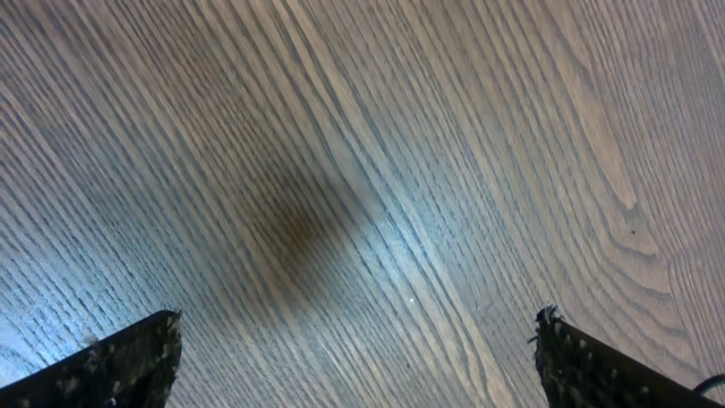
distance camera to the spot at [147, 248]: 0.150 meters
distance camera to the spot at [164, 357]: 0.088 meters
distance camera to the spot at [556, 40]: 0.192 meters
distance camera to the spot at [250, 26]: 0.152 meters
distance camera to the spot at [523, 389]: 0.208 meters
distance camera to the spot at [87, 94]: 0.139 meters
